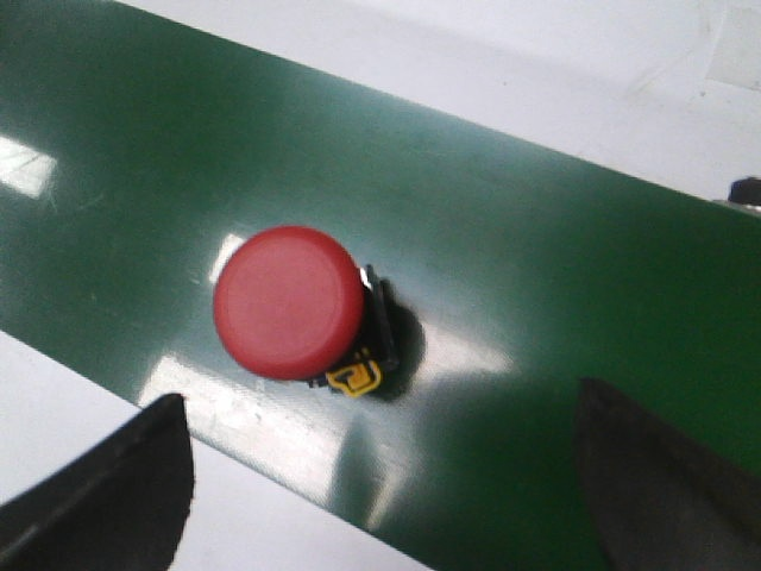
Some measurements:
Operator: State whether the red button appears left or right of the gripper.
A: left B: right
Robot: A: left
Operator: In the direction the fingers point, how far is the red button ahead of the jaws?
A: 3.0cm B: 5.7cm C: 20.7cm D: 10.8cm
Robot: A: 3.0cm
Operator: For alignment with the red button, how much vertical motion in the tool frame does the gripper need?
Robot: 1.6cm up.
